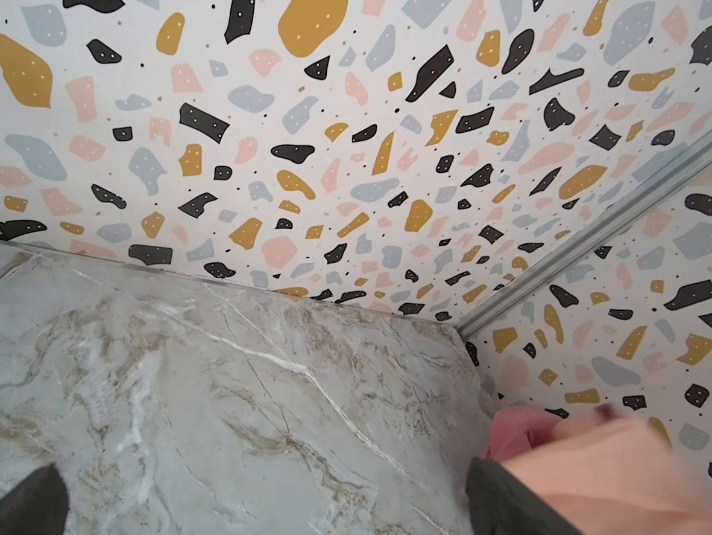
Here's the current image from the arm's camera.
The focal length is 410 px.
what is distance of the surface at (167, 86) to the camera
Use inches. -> Looks like 13.6 in.
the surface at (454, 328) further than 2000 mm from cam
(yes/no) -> no
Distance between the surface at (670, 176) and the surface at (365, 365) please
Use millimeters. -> My estimate is 531 mm.
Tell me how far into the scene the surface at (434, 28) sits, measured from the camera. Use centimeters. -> Approximately 41.4 cm.
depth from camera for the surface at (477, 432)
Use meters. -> I'd say 0.718 m.
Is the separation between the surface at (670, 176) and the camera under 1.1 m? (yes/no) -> yes
